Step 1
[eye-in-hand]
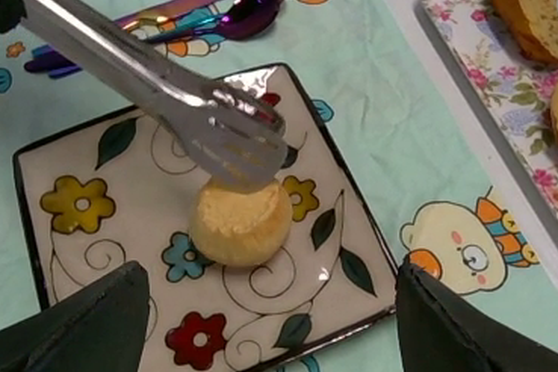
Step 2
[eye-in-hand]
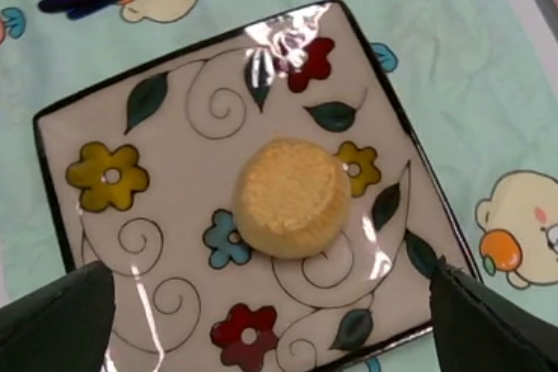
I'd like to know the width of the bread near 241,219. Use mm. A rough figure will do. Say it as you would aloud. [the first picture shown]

sixty-one millimetres

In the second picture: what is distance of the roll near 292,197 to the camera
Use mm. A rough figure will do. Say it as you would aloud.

three hundred eight millimetres

